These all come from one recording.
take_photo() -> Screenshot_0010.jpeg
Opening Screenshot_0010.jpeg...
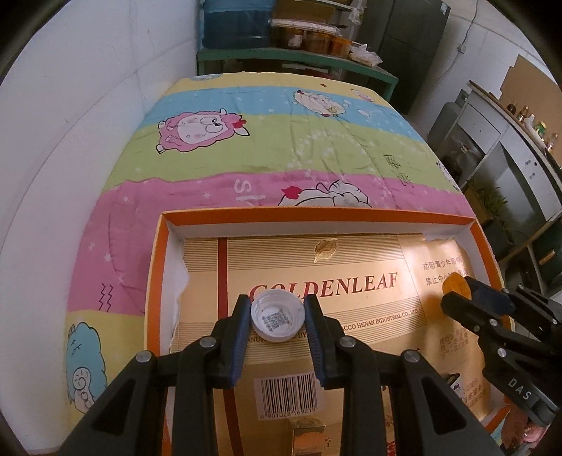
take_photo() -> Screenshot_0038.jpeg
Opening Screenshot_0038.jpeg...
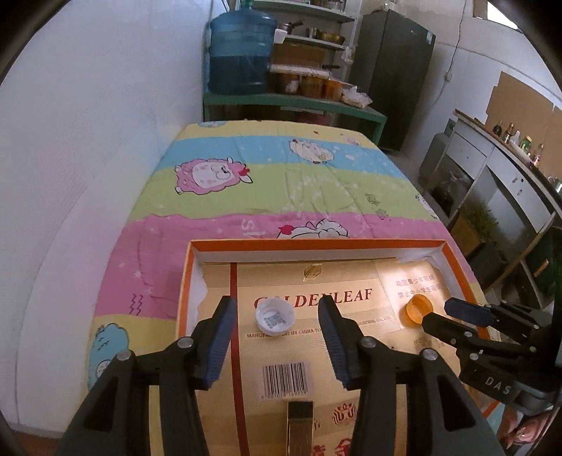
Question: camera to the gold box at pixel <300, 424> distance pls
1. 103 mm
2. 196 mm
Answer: 1. 103 mm

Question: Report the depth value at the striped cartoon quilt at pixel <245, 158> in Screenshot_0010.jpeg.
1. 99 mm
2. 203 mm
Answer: 2. 203 mm

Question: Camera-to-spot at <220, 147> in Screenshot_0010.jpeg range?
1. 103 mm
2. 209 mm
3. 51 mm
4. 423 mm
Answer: 2. 209 mm

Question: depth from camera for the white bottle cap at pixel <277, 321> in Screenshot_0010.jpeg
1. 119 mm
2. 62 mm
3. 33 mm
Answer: 1. 119 mm

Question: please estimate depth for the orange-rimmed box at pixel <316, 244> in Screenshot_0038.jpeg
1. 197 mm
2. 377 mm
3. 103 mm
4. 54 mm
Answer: 1. 197 mm

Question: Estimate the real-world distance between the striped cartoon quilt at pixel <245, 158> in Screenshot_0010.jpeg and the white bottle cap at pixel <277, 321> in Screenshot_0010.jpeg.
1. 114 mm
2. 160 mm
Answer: 2. 160 mm

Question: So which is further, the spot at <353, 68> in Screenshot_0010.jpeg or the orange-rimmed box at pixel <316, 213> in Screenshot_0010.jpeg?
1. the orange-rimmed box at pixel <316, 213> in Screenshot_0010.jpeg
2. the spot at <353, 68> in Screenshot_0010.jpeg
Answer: 2. the spot at <353, 68> in Screenshot_0010.jpeg

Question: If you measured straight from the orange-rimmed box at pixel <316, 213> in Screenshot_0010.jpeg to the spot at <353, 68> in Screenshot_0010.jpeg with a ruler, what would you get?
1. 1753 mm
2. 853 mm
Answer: 2. 853 mm

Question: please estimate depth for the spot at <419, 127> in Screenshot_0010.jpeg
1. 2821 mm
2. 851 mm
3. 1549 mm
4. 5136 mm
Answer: 3. 1549 mm

